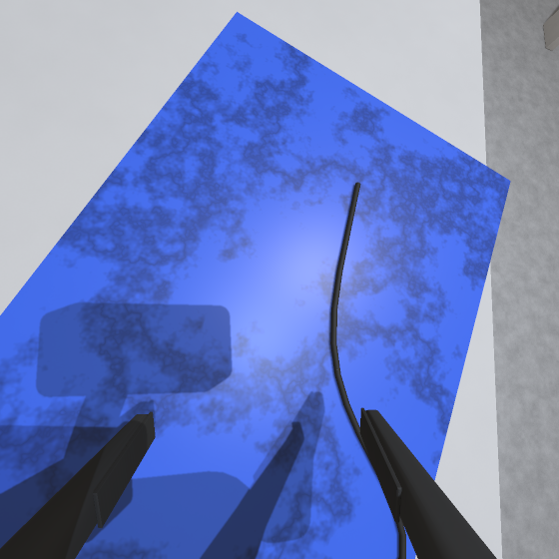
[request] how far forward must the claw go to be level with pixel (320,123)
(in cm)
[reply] About 10.9 cm, forward only.
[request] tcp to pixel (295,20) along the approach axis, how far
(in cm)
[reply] Close to 13.8 cm.
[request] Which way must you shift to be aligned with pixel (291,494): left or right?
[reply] Right for pixel (291,494).
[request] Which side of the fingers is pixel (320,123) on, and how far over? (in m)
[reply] Probably 0.037 m right.
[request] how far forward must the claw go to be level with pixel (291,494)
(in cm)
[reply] Around 2.0 cm forward.
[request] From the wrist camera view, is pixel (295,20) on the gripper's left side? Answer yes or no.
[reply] No
